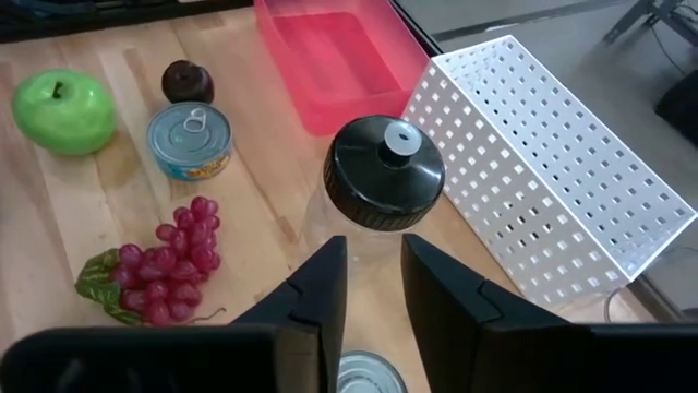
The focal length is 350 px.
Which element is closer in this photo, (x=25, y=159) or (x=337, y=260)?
(x=337, y=260)

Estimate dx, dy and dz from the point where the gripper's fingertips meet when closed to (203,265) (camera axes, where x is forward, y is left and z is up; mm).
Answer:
(194, 133, -43)

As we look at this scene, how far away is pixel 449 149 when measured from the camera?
0.410 m

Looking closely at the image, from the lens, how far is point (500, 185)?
1.210 feet

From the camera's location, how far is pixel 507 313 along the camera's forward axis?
6.2 centimetres

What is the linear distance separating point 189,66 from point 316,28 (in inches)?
9.35

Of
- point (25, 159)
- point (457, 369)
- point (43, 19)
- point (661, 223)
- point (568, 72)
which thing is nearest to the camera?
point (457, 369)

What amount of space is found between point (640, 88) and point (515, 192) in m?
2.748

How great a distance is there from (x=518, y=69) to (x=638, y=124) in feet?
7.534

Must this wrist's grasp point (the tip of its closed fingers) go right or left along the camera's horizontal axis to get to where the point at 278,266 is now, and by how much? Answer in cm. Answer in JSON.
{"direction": "left", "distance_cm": 8.0}

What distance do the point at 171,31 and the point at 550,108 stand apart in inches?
20.08

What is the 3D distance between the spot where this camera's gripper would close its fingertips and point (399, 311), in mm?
278

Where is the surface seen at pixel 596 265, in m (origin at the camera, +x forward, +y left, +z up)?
(0.314, -0.222, -0.064)

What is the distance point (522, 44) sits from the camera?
2302mm

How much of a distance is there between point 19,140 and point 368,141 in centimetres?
39.2

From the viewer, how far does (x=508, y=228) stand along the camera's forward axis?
15.10 inches

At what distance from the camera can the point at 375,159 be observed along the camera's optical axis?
18.7cm

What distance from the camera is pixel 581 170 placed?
429 mm

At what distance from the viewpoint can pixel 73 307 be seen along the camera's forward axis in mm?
303

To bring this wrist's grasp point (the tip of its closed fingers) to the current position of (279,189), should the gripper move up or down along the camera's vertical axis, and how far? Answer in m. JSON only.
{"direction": "up", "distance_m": 0.024}

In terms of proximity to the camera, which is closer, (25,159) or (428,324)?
(428,324)

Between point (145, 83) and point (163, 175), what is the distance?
0.138 meters

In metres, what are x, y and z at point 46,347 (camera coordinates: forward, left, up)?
(0.034, 0.029, -0.015)

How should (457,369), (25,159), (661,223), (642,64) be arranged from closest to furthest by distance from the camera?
1. (457,369)
2. (25,159)
3. (661,223)
4. (642,64)

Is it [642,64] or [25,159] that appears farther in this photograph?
[642,64]

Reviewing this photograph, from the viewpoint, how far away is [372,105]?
42.7 centimetres

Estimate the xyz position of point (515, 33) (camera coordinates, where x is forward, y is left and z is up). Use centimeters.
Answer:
(234.5, -111.8, 106.6)
